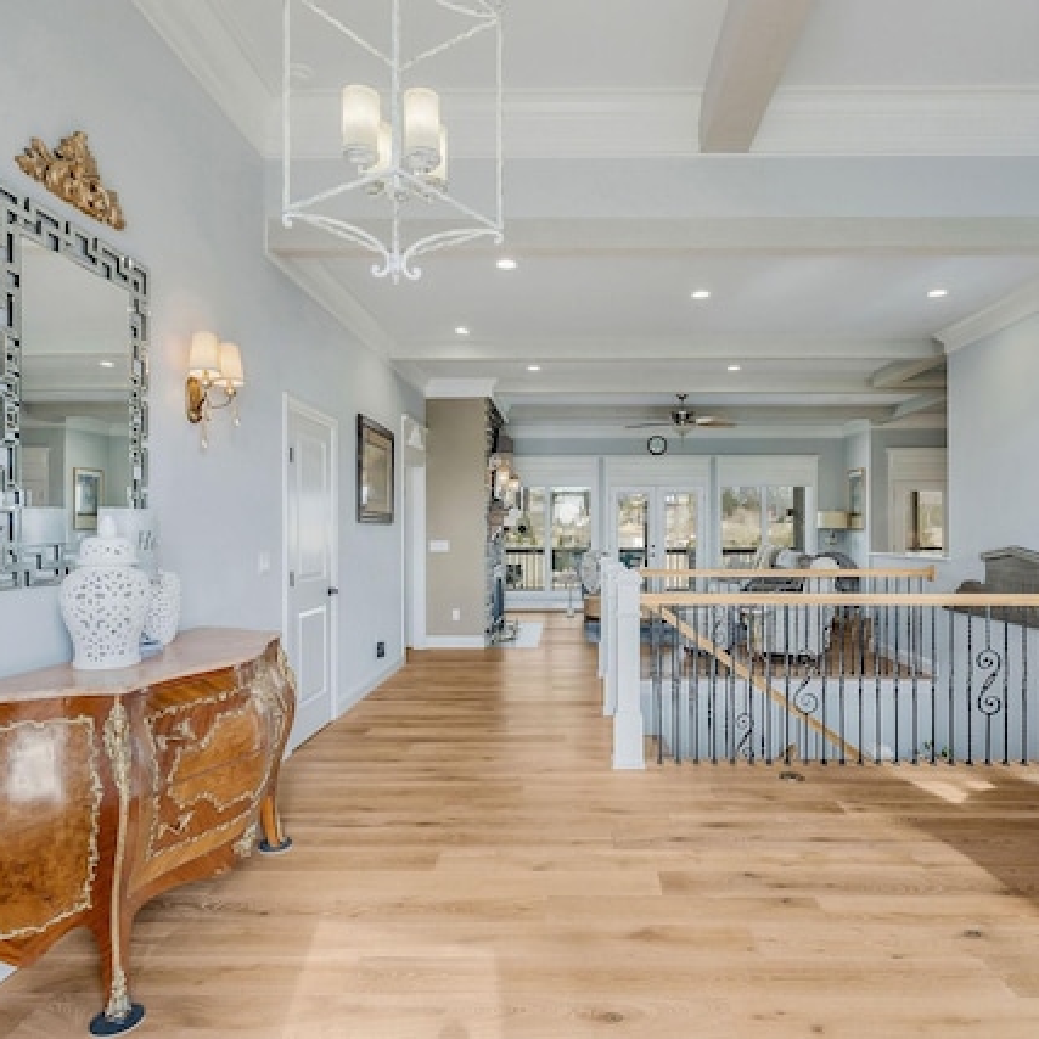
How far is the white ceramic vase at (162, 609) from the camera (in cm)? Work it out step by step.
Opposite edges: (171, 572), (158, 647)
Physical size ≈ 26.6 cm
Size in the image = √((171 - 158)² + (647 - 572)²) = 76 px
Focal length ≈ 750 px
Distance = focal length × physical size / size in the image = 750 × 26.6 / 76 = 262.5 cm
